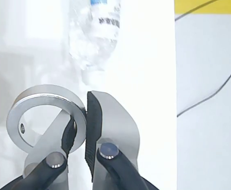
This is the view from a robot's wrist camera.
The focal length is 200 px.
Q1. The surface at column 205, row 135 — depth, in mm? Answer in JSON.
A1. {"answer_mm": 1052}

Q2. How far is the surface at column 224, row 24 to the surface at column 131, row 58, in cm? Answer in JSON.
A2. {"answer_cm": 95.1}

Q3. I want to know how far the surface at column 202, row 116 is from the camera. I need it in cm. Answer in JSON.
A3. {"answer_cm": 104.4}

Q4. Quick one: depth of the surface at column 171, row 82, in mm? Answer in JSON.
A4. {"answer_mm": 359}

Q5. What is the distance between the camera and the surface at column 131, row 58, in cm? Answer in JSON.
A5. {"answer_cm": 33.7}

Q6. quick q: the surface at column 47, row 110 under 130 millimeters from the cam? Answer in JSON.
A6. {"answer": false}

